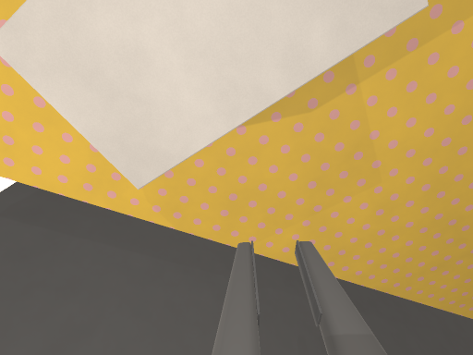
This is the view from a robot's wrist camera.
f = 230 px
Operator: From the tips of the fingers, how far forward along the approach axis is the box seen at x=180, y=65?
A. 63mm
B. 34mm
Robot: A
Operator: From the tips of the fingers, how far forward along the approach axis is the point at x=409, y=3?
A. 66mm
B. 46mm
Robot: A
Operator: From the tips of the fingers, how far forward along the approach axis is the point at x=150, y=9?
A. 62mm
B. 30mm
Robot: A
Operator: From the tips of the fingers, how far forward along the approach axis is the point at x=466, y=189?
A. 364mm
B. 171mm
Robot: B
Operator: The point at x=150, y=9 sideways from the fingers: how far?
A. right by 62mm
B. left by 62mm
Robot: B
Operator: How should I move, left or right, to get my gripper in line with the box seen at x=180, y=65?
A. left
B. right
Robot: A
